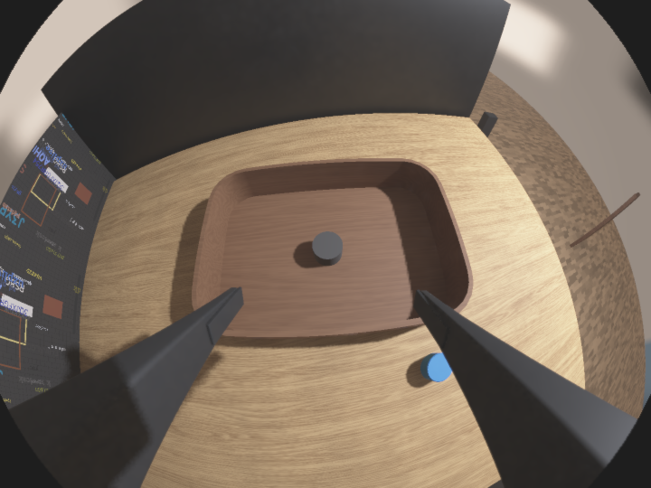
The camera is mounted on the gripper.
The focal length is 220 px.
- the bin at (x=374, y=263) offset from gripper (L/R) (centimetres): 5.9 right
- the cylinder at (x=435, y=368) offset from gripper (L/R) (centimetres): 12.4 right
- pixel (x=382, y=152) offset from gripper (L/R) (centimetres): 9.7 right
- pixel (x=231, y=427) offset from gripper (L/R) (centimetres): 12.1 left
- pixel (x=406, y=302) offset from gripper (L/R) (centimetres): 9.8 right
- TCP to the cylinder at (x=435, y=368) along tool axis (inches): 2.6
